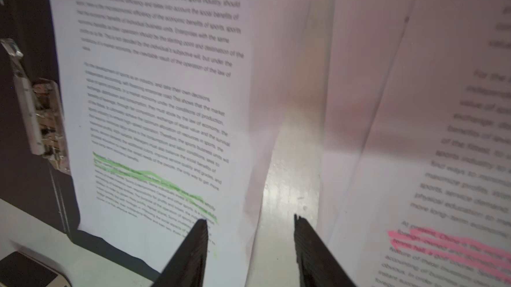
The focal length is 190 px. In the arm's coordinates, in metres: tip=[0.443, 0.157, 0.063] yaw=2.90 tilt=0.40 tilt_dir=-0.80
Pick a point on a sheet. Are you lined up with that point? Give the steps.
Sheet: at (436, 228)
Spot straight below the gripper: (270, 176)
Gap right in the image ≈ 0.097 m
Gap up in the image ≈ -0.013 m
Image right, in the arm's axes = (cos(yaw), sin(yaw)) = (cos(2.90), sin(2.90)) = (-0.971, 0.239)
Image up, in the arm's axes = (-sin(yaw), cos(yaw)) = (-0.239, -0.971)
Move = gap right · image right + gap up · image up = 0.097 · (-0.971, 0.239) + (-0.013) · (-0.239, -0.971) = (-0.091, 0.036) m
New position = tip + move = (0.443, 0.157) + (-0.091, 0.036) = (0.352, 0.193) m
Distance to move = √((-0.091)² + 0.036²) = 0.098 m
Lined up (within 0.02 m)? 0.098 ≥ 0.02, so no
